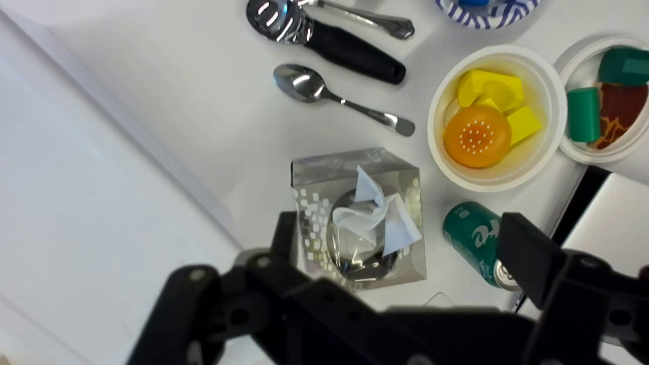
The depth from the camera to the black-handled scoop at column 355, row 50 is 404 millimetres.
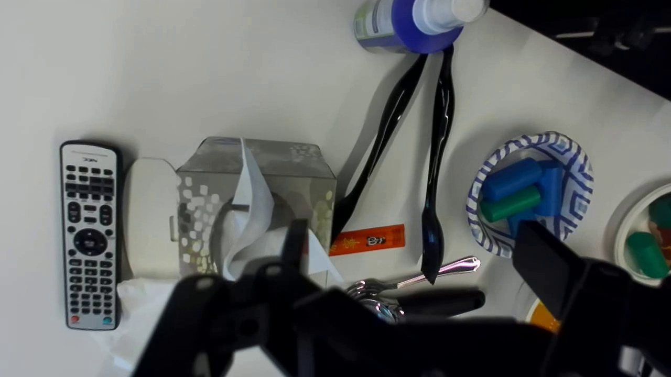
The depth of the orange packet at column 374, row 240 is 450 millimetres.
